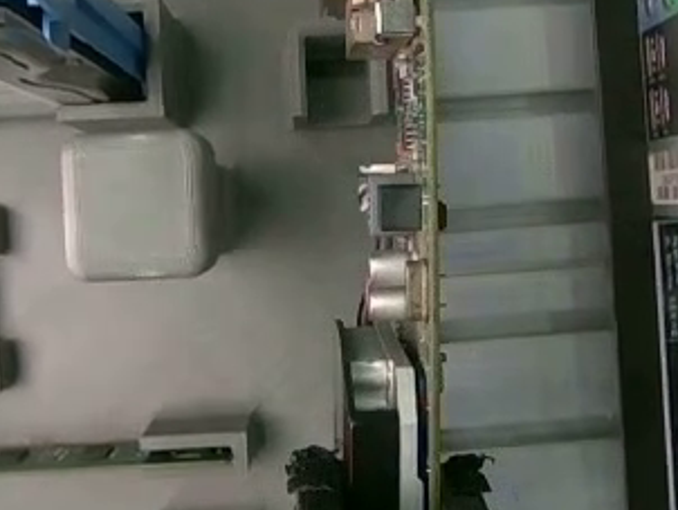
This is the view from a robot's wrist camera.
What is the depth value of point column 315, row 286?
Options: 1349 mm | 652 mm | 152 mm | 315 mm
315 mm
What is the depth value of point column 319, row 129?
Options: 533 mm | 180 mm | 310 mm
310 mm
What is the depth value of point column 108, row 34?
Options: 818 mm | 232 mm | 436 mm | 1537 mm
232 mm
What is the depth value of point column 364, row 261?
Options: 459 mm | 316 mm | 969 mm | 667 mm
316 mm
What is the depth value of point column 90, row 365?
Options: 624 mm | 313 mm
313 mm
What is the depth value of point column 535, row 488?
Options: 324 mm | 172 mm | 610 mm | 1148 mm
324 mm
